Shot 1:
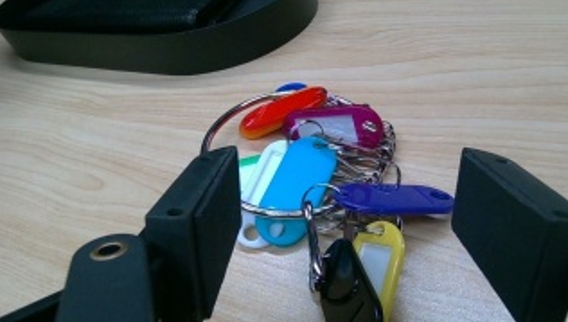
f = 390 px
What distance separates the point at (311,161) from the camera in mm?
Around 160 mm.

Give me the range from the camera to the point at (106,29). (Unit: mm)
Around 317 mm.

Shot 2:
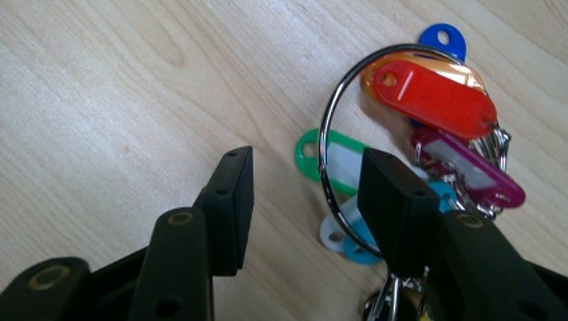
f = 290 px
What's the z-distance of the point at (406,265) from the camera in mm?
Around 75 mm.

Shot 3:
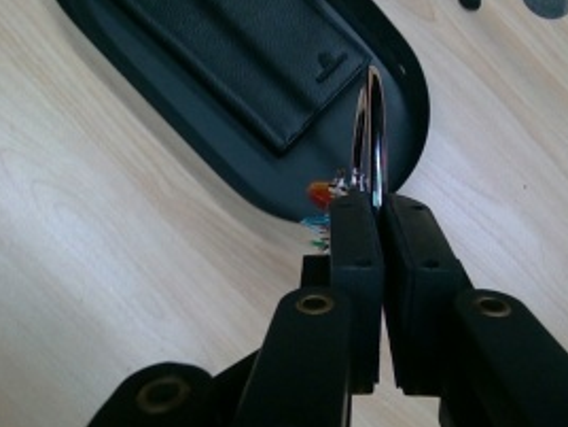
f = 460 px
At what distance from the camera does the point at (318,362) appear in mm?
Around 60 mm.

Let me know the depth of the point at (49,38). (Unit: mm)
Around 332 mm.

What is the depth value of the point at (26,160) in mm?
Around 328 mm.

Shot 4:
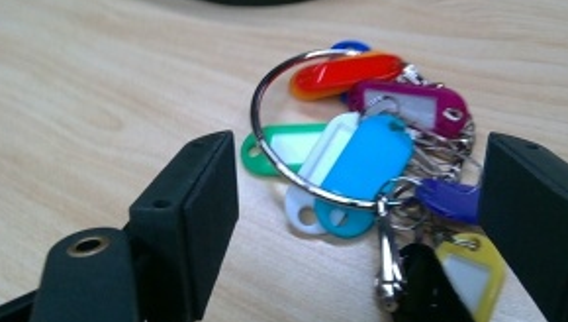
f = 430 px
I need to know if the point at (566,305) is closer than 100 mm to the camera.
Yes.

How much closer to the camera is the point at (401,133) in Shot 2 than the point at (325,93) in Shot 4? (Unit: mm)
54 mm.

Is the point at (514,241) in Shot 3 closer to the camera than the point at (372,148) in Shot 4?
No.

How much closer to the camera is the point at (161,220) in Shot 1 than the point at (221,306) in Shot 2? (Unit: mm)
51 mm.

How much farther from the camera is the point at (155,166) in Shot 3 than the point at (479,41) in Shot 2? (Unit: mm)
200 mm.

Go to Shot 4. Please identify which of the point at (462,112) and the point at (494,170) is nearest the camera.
The point at (494,170).

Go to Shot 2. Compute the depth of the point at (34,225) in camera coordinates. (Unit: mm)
Around 114 mm.

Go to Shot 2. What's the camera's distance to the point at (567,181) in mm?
Around 134 mm.

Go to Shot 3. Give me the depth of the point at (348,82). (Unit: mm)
Around 329 mm.

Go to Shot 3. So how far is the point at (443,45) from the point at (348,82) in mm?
Around 80 mm.

